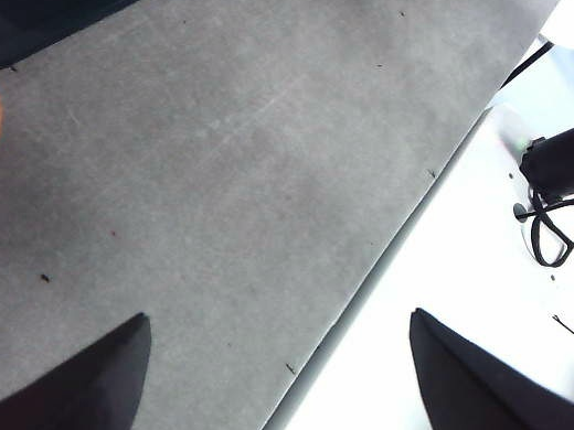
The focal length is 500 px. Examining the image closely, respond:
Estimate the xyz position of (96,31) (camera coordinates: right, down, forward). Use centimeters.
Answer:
(-12.2, -11.8, 31.9)

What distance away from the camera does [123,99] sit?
1.040 ft

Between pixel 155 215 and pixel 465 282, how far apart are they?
0.268 metres

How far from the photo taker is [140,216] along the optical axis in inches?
11.99

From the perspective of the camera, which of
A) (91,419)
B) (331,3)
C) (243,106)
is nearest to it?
(91,419)

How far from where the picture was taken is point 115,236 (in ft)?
0.966

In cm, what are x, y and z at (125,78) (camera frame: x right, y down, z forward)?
(-10.4, -8.8, 32.1)

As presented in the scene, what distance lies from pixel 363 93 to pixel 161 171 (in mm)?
197

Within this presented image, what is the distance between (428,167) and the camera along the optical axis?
0.444 m

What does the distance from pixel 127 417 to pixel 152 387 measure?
0.622 ft

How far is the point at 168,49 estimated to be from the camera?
0.342 m

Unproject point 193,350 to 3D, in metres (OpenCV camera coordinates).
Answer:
(-0.056, 0.081, 0.302)

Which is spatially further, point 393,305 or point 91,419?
point 393,305

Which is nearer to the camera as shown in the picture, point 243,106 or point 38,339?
point 38,339

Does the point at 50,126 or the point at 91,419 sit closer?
the point at 91,419

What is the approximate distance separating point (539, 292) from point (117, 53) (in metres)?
0.416

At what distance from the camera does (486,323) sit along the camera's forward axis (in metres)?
0.429

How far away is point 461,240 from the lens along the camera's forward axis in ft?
1.445

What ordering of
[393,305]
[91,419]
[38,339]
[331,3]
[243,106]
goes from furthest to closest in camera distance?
[331,3] > [393,305] > [243,106] > [38,339] > [91,419]

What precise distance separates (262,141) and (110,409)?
0.279 m

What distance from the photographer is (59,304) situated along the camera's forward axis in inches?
10.67

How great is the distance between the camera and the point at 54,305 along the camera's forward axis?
27.0 cm

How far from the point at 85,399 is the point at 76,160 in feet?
0.761
